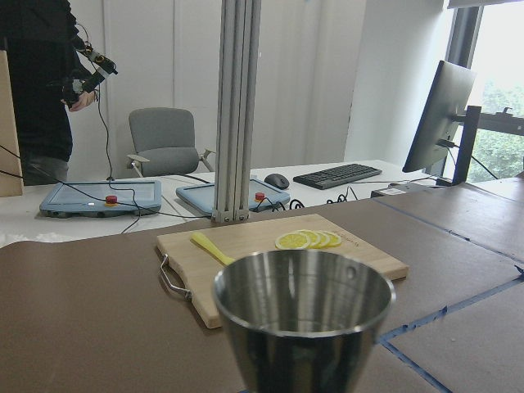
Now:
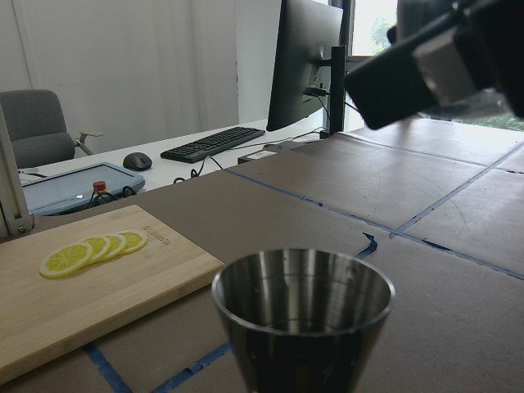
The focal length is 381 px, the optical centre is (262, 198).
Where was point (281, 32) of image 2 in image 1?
[432, 91]
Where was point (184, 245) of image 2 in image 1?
[371, 248]
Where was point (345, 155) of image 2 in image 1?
[477, 202]
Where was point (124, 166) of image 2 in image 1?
[266, 183]
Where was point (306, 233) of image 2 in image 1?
[462, 258]
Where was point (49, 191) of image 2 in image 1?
hidden
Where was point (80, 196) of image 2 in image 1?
hidden
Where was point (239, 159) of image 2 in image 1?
[373, 192]
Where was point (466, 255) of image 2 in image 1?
out of view
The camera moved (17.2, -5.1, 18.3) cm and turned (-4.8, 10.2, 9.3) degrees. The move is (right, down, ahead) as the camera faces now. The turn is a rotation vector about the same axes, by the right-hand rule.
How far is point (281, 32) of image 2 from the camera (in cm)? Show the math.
Same point in image 1: (432, 91)
Lens distortion: small
With the camera's turn undone = (432, 91) rotated by (4.8, -10.2, -9.3) degrees = (339, 43)
Shift in x = 339 - 281 = 58 px
Pixels from centre = 339 - 262 = 77 px
Depth = (focal length * move right - pixels from centre * move ahead) / shift = (381 * 17.2 - 77 * 18.3) / 58 = (6553.2 - 1409.1) / 58 = 5144.1 / 58 = 88.7 cm
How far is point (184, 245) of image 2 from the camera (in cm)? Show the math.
Same point in image 1: (371, 248)
Lens distortion: small
With the camera's turn undone = (371, 248) rotated by (4.8, -10.2, -9.3) degrees = (304, 203)
Shift in x = 304 - 184 = 120 px
Pixels from centre = 304 - 262 = 42 px
Depth = (focal length * move right - pixels from centre * move ahead) / shift = (381 * 17.2 - 42 * 18.3) / 120 = (6553.2 - 768.6) / 120 = 5784.6 / 120 = 48.2 cm
